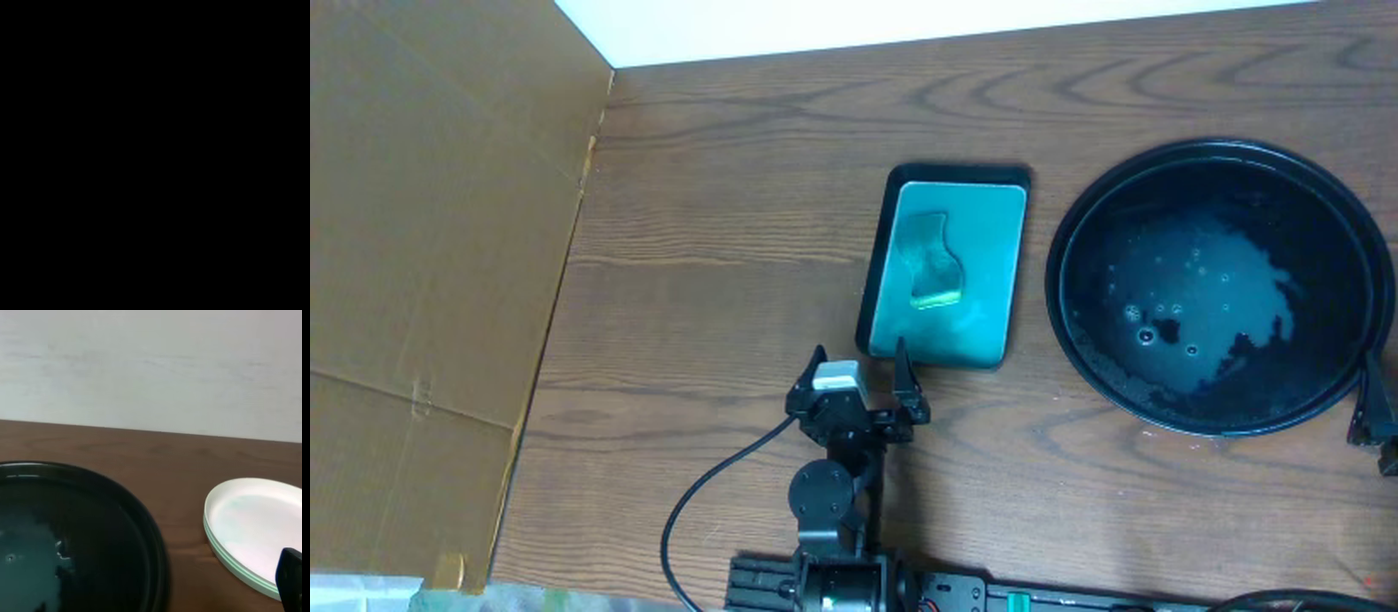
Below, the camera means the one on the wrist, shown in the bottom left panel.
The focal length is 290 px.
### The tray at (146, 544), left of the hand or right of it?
right

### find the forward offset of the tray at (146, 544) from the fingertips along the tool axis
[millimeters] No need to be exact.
approx. 189 millimeters

